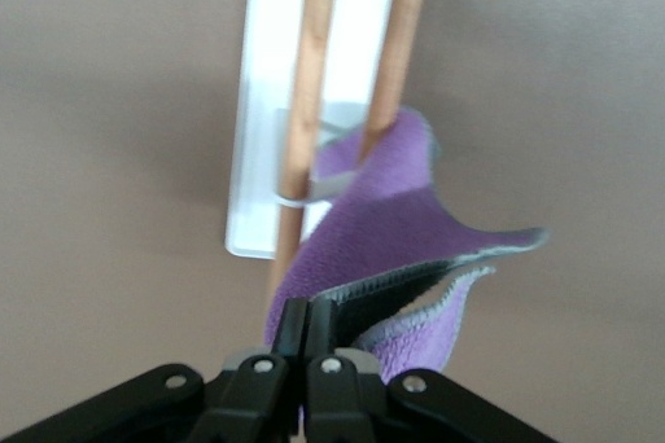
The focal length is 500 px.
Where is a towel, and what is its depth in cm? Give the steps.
Pixel: (386, 242)
Edge pixels: (326, 214), (460, 321)
Size in the image = √((460 - 326)² + (321 - 214)²) = 171 px
Actual size ≈ 6.7 cm
Distance = focal length · actual size / size in the image = 500 · 6.7 / 171 = 19.6 cm
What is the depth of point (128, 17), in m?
0.33
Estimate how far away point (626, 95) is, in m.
0.38
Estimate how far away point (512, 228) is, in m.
0.42
